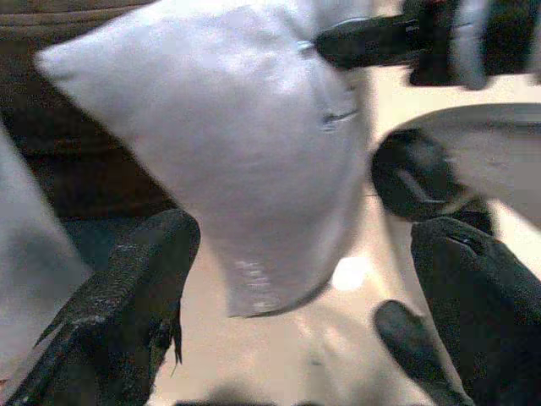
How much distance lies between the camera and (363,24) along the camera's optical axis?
24.5 cm

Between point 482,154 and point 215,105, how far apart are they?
200mm

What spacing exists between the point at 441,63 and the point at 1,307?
0.38 meters

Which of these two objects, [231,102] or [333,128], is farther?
[333,128]

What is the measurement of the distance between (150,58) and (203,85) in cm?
3.8

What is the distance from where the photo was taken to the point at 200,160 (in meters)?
0.28

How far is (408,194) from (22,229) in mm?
333

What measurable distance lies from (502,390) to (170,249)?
0.07 m

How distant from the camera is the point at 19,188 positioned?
0.928 ft

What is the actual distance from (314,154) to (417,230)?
0.21 meters

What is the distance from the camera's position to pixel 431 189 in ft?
0.94

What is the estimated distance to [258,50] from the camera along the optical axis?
0.813 feet

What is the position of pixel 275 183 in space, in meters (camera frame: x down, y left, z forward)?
(-0.018, -0.002, 0.307)

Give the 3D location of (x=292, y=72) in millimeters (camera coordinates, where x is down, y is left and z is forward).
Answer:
(-100, -15, 262)

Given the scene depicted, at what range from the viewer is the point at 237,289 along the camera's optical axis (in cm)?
48.5

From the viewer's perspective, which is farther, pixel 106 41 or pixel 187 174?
pixel 187 174

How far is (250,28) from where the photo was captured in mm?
241

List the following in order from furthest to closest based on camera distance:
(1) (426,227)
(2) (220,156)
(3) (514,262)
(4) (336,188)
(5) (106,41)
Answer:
(4) (336,188), (2) (220,156), (5) (106,41), (1) (426,227), (3) (514,262)

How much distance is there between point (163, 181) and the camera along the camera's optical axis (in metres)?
0.30

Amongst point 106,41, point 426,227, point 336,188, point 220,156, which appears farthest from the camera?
point 336,188

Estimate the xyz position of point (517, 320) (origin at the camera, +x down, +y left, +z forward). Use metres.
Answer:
(0.021, -0.044, 0.062)

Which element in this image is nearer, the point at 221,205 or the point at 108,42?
the point at 108,42

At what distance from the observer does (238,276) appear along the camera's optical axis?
44.7cm
